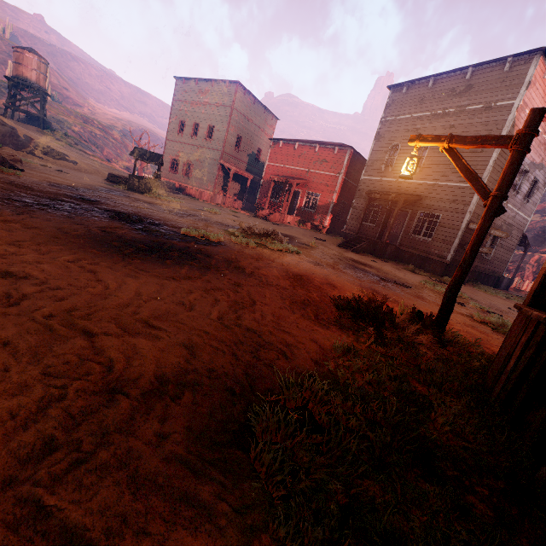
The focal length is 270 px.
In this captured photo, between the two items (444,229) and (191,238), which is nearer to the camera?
(191,238)

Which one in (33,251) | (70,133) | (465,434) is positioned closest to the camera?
(465,434)

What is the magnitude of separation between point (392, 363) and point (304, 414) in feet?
4.91

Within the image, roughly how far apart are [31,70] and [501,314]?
1566 inches

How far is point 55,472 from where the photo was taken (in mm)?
1104

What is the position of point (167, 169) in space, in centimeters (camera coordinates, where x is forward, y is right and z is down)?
(2992, -1155, -1136)

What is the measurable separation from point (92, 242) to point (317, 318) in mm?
3599

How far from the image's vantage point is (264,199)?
2611 centimetres

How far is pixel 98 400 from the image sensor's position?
4.98ft

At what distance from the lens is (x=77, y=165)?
743 inches

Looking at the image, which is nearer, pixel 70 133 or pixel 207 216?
pixel 207 216

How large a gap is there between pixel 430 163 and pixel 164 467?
19.2m

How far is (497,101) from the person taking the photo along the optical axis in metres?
13.6

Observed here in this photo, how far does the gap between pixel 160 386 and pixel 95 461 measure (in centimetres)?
55

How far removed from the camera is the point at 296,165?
23.9 metres

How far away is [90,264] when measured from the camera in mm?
3311

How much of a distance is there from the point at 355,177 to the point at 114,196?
1899cm

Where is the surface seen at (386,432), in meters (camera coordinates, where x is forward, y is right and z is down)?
(1.87, 0.78, 1.10)

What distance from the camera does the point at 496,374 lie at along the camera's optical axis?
114 inches

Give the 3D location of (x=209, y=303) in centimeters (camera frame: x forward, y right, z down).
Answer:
(319, -74, 35)

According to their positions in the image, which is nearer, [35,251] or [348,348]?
[348,348]

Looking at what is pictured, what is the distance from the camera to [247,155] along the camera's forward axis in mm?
29844

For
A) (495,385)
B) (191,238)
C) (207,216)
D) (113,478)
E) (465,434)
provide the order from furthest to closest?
(207,216)
(191,238)
(495,385)
(465,434)
(113,478)
